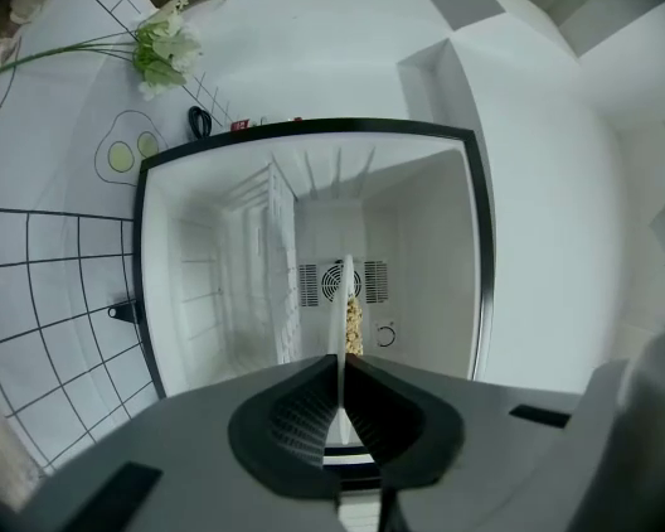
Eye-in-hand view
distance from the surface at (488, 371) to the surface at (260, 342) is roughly 25.4 in
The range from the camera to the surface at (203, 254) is 11.8 in.
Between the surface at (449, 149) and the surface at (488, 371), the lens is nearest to the surface at (449, 149).
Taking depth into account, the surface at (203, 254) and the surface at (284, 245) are 6.2 in apart.
